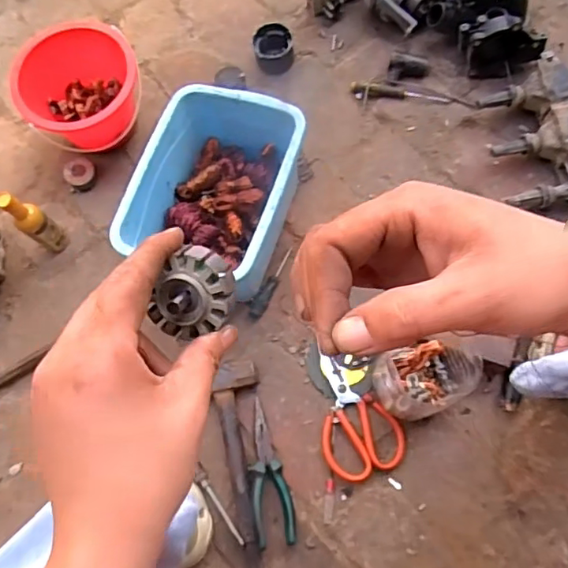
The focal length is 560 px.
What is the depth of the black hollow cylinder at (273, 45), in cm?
90.5
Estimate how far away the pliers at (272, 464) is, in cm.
73.8
